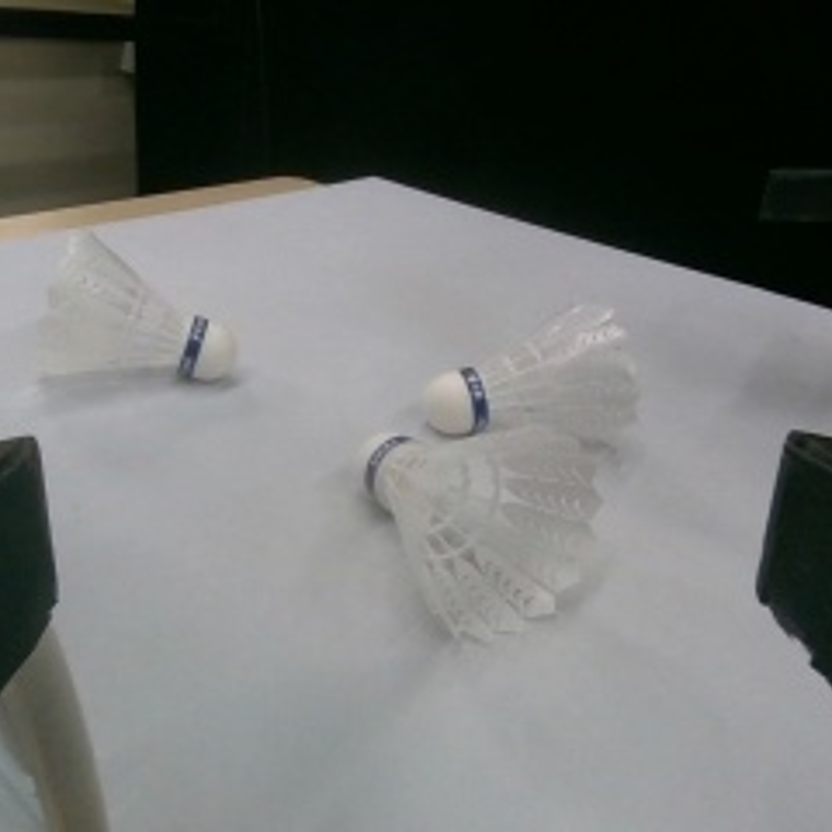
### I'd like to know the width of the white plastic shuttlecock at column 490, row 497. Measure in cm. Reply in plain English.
Something like 5.8 cm.

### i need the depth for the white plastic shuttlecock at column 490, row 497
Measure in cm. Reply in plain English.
I'd say 24.3 cm.

